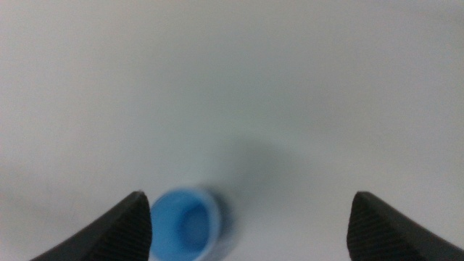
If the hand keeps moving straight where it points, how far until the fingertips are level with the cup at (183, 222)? 195 millimeters
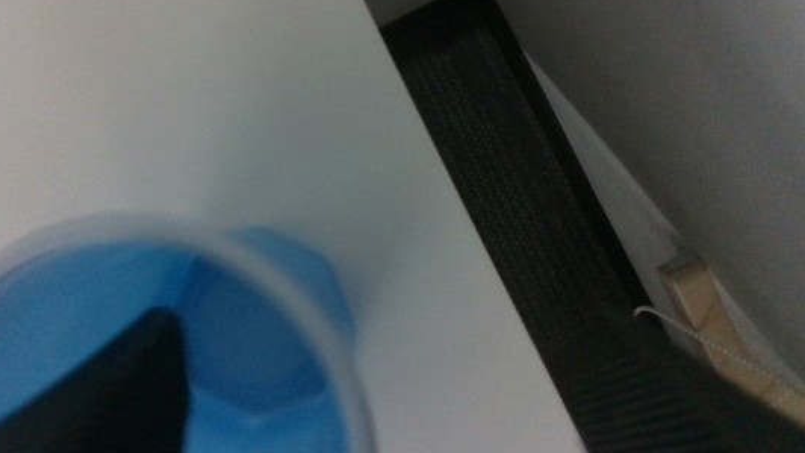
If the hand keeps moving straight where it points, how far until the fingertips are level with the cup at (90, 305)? 60 millimeters
